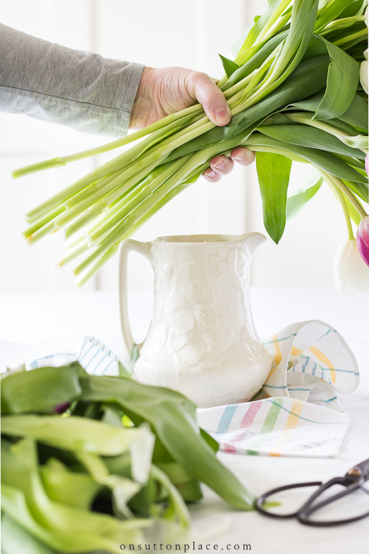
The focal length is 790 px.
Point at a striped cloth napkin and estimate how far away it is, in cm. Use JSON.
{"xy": [279, 401], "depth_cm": 82.9}
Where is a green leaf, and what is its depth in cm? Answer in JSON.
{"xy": [170, 430], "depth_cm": 60.4}
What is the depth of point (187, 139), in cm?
95.2
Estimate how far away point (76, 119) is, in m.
1.132
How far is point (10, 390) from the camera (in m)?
0.604
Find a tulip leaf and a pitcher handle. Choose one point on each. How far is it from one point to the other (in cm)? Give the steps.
Tulip leaf: pixel (310, 139), depth ≈ 88.5 cm
Pitcher handle: pixel (125, 287), depth ≈ 91.1 cm
Gap in the image plane ≈ 26.7 cm
Depth gap = 91.1 - 88.5 = 2.6 cm
Distance = sqrt(gap in the image plane^2 + depth gap^2) = sqrt(26.7^2 + 2.6^2) = 26.8 cm
